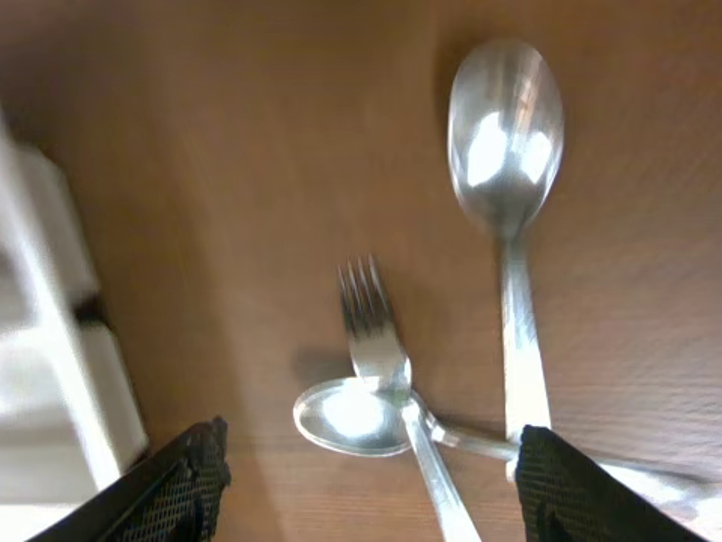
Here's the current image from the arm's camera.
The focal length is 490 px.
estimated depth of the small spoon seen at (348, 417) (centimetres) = 25.4
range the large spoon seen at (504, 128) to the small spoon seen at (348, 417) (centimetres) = 16.0
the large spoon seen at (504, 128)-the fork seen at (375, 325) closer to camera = large spoon
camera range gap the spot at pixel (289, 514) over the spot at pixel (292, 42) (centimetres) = 5.9
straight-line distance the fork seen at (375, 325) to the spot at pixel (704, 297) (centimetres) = 14.2
